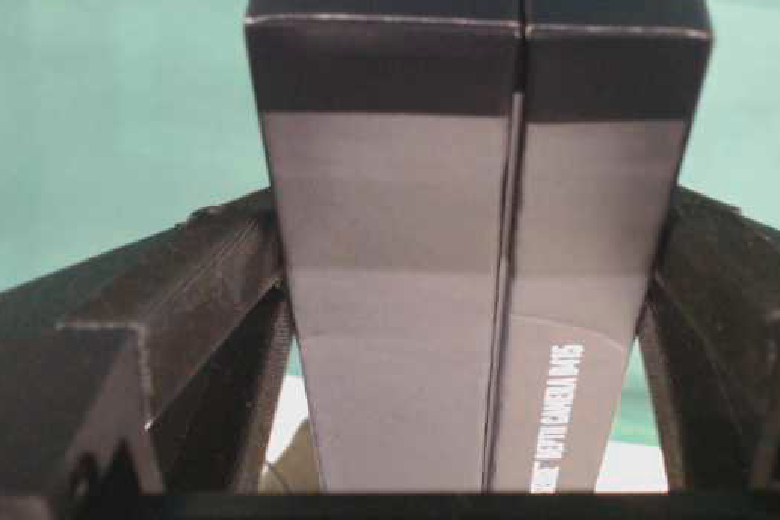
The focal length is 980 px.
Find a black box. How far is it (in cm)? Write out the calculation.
Position in the image: (478, 141)
Endpoints: (265, 143), (685, 143)
Size in pixels = 685 - 265 = 420 px
True size ≈ 4.6 cm
Depth = focal length × true size / size in pixels = 980 × 4.6 / 420 = 10.7 cm
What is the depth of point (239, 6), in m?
0.446
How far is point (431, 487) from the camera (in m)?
0.159
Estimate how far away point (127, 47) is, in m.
0.460
